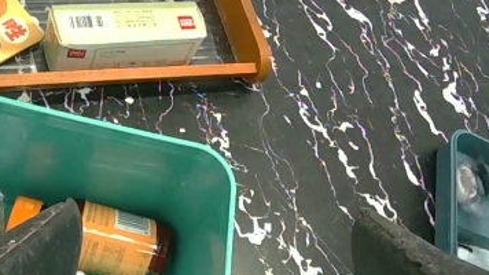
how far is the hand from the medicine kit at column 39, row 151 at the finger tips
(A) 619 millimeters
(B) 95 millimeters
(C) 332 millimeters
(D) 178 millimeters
(D)
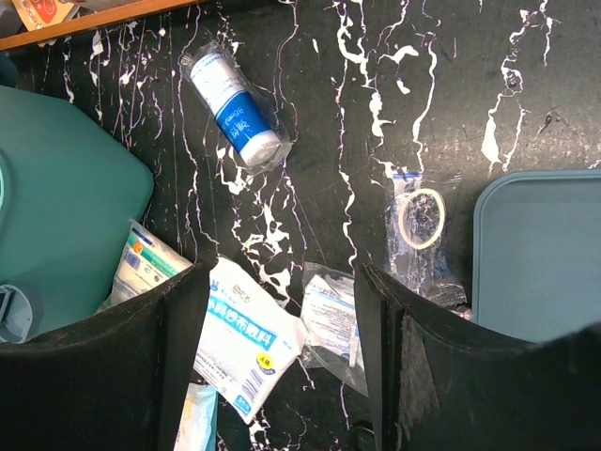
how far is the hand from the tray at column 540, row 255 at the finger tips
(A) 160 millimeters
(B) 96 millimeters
(A)
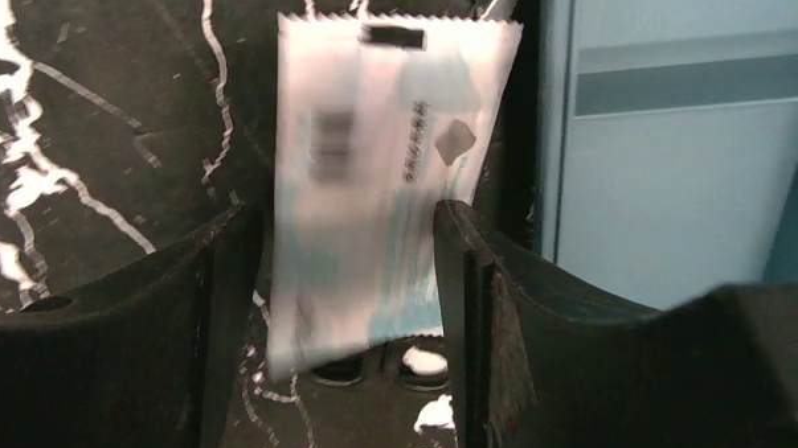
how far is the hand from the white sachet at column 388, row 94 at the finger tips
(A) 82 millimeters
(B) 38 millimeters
(B)
